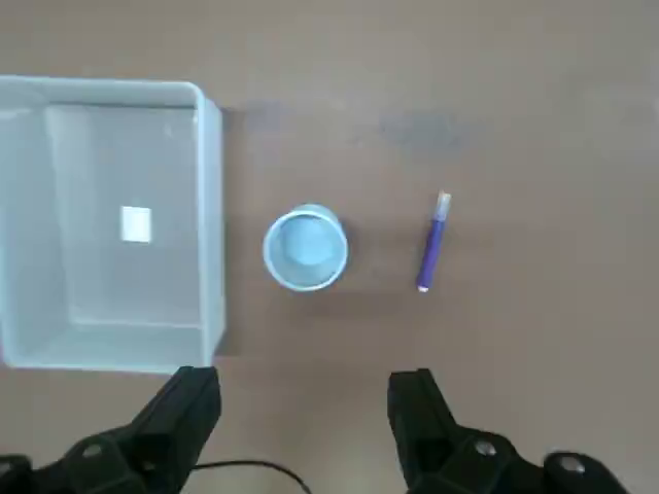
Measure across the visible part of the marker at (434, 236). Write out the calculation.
True size ≈ 13.1 cm
Edge pixels: (422, 291), (445, 193)
Apparent size = √((445 - 422)² + (291 - 193)²) = 101 px
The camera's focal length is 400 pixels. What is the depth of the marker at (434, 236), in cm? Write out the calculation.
Distance = focal length × true size / apparent size = 400 × 13.1 / 101 = 51.9 cm
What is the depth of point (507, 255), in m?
0.529
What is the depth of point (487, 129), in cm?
49.5
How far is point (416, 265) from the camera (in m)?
0.533
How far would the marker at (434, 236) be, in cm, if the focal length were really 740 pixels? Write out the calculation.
Distance = focal length × true size / apparent size = 740 × 13.1 / 101 = 96.0 cm
